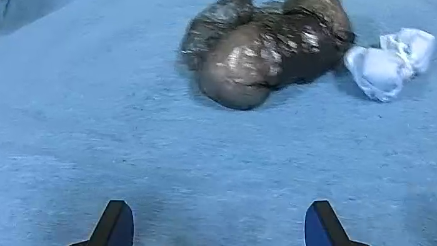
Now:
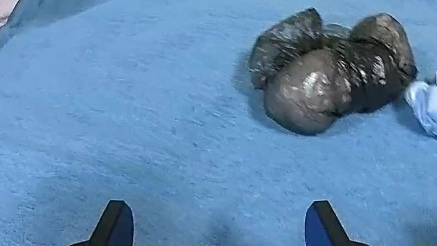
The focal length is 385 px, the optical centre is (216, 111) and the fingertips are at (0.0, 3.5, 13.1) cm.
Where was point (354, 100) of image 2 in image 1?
[285, 70]
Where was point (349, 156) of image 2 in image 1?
[284, 127]
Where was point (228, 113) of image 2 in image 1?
[168, 96]
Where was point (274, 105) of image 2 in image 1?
[206, 83]
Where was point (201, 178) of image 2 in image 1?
[140, 159]
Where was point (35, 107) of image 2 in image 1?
out of view
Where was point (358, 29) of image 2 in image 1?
[289, 2]
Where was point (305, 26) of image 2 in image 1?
[237, 5]
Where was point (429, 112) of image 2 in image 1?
[366, 76]
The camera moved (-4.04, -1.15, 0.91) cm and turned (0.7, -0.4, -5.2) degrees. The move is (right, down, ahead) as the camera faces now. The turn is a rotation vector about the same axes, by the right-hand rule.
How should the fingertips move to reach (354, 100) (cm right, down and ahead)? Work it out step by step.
Match in image 1: (285, 70)
Lens distortion: too large to triangulate
Depth ≈ 24.1 cm
Right of the camera ≈ 9.1 cm
Down from the camera ≈ -0.7 cm
From the fingertips = (right, down, depth) − fingertips = (9.1, -0.7, 24.1) − (0.0, 3.5, 13.1) = (9.1, -4.2, 11.0) cm
Between the fingers? no
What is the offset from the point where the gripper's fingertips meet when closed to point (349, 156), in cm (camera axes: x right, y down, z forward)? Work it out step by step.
Match in image 1: (284, 127)
Lens distortion: too large to triangulate
Depth ≈ 23.5 cm
Right of the camera ≈ 8.5 cm
Down from the camera ≈ 2.9 cm
From the fingertips = (right, down, depth) − fingertips = (8.5, 2.9, 23.5) − (0.0, 3.5, 13.1) = (8.5, -0.6, 10.4) cm
Between the fingers? no
